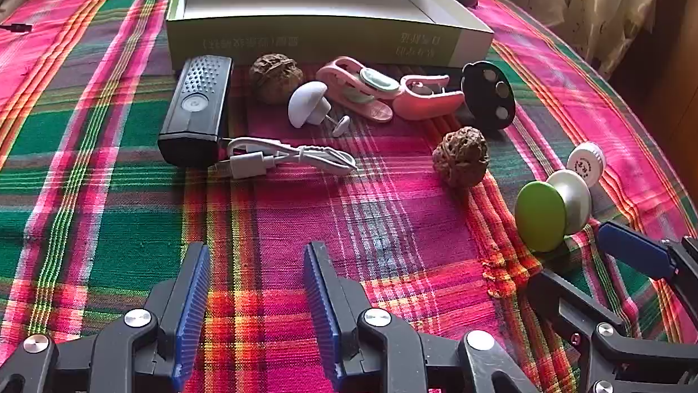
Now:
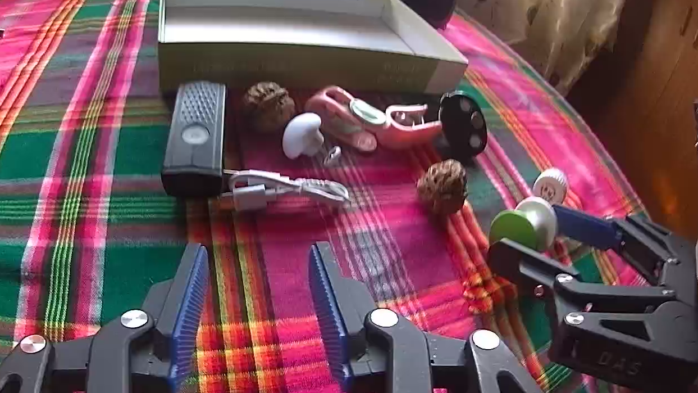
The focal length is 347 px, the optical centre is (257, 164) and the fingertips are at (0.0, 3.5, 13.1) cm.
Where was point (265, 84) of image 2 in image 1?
[272, 55]
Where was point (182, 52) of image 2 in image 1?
[189, 28]
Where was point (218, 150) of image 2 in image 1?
[216, 117]
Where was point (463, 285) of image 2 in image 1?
[483, 265]
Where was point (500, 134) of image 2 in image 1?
[531, 108]
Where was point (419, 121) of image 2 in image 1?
[438, 90]
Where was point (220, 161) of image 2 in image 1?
[218, 127]
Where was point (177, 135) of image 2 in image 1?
[177, 104]
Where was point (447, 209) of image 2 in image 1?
[466, 181]
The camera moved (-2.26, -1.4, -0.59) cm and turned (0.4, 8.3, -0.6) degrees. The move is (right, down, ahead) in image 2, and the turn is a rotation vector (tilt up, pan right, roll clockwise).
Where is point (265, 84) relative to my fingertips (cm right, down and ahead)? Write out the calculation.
Same point in image 1: (272, 55)
Lens distortion: small
With the camera's turn undone = (272, 55) rotated by (-0.4, -8.3, 0.6) degrees = (223, 57)
Parallax in x = 223 - 265 = -42 px
Pixels from centre = 223 - 257 = -34 px
Depth = (focal length * move right - pixels from centre * move ahead) / parallax = (347 * (-2.26) - (-34) * (-0.59)) / (-42) = (-784.22 - 20.06) / (-42) = -804.28 / (-42) = 19.1 cm
Right of the camera = (x - centre x) * depth / focal length = (265 - 257) * 19.1 / 347 = 0.4 cm
Down from the camera = (y - centre y) * depth / focal length = (84 - 164) * 19.1 / 347 = -4.4 cm
Offset = (right, down, depth) - fingertips = (0.4, -4.4, 19.1) - (0.0, 3.5, 13.1) = (0.4, -7.9, 6.0) cm
Between the fingers? no
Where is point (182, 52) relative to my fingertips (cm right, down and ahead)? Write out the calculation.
Same point in image 1: (189, 28)
Lens distortion: small
With the camera's turn undone = (189, 28) rotated by (-0.4, -8.3, 0.6) degrees = (137, 24)
Parallax in x = 137 - 182 = -45 px
Pixels from centre = 137 - 257 = -120 px
Depth = (focal length * move right - pixels from centre * move ahead) / parallax = (347 * (-2.26) - (-120) * (-0.59)) / (-45) = (-784.22 - 70.8) / (-45) = -855.02 / (-45) = 19.0 cm
Right of the camera ~ -4.3 cm
Down from the camera ~ -6.5 cm
Offset = (right, down, depth) - fingertips = (-4.3, -6.5, 19.0) - (0.0, 3.5, 13.1) = (-4.3, -10.0, 5.9) cm
Between the fingers? no
